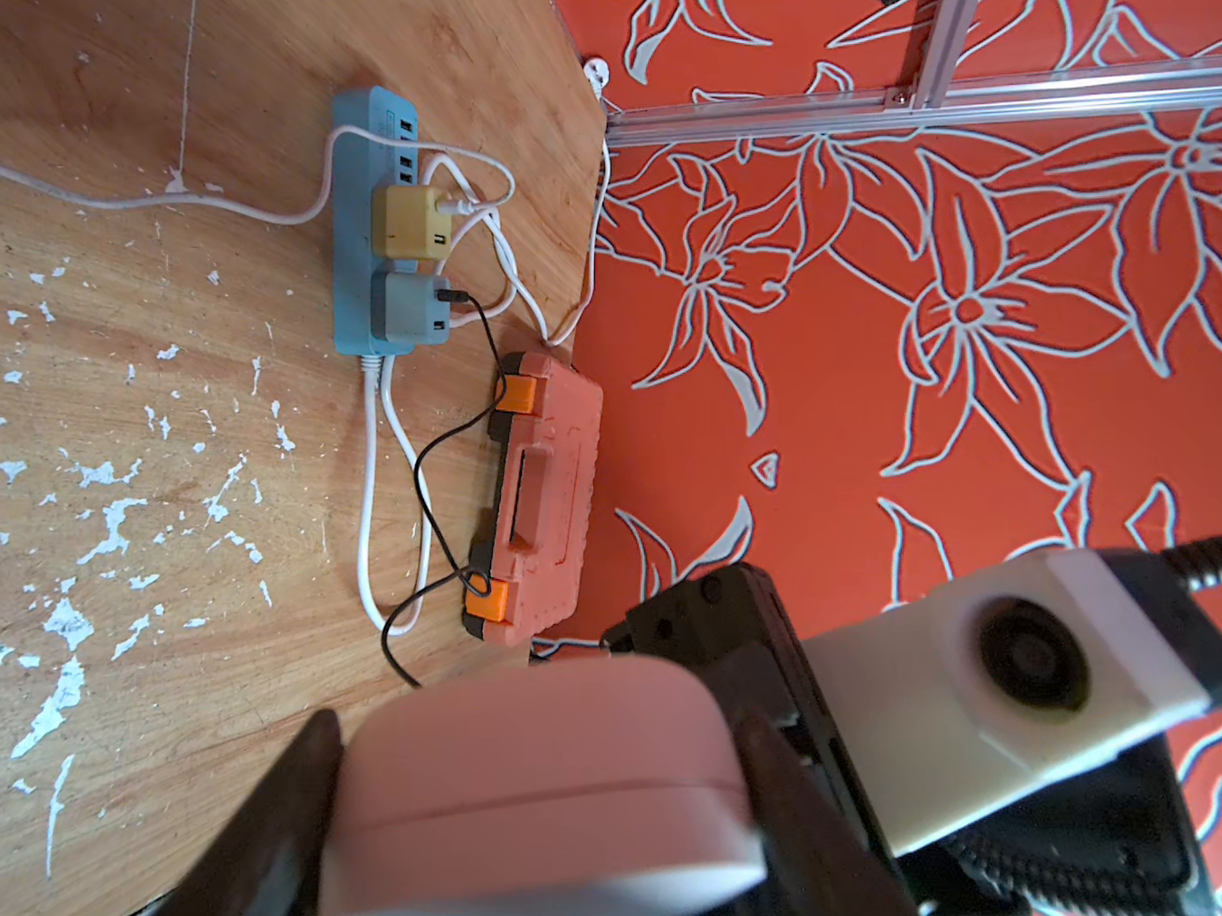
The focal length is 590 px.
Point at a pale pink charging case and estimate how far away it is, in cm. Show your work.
Pixel: (544, 811)
Edges: (328, 836), (740, 774)
Apparent size = sqrt((740 - 328)^2 + (836 - 774)^2) = 417 px
True size ≈ 5.2 cm
Distance = focal length * true size / apparent size = 590 * 5.2 / 417 = 7.4 cm
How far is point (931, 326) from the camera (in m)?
0.698
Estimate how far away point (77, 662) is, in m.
0.271
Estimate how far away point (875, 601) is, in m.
0.684
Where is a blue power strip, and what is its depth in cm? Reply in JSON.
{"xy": [374, 279], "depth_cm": 37.9}
